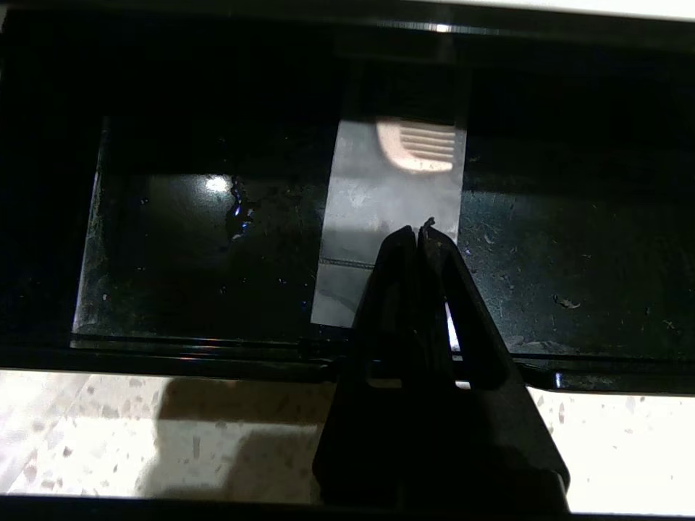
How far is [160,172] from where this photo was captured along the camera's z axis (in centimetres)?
15.1

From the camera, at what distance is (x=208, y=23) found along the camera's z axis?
9.3 centimetres

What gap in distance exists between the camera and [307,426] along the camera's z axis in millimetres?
141

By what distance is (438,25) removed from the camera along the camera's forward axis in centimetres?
9.0

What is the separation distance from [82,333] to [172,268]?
0.105 ft

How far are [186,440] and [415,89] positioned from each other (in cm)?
11.8

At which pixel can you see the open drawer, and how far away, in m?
[153, 239], 0.149 m

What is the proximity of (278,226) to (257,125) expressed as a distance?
0.107 ft

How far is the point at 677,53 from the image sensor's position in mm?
92

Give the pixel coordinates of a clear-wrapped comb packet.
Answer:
(392, 210)

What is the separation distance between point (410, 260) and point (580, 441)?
0.082m

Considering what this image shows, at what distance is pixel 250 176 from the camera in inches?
5.94

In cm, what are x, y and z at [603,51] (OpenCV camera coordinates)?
(5.2, -4.3, 9.3)

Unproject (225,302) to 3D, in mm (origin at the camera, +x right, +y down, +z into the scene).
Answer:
(-37, 13, 146)

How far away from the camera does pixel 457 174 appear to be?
0.134m

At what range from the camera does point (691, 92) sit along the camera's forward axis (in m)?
0.107
